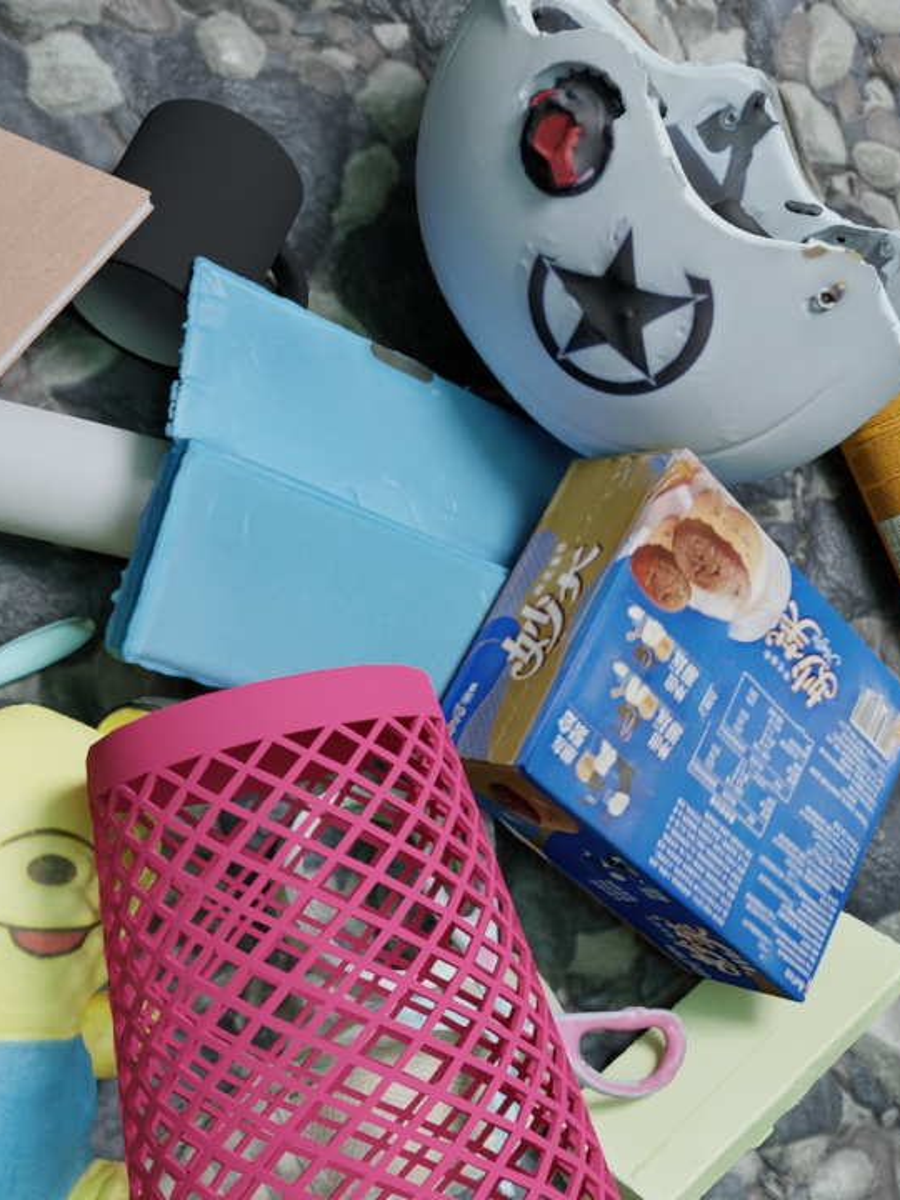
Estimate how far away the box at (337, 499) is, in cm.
64.2
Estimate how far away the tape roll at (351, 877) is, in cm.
65.5
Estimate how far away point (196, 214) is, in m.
0.632
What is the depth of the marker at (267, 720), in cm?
66.7
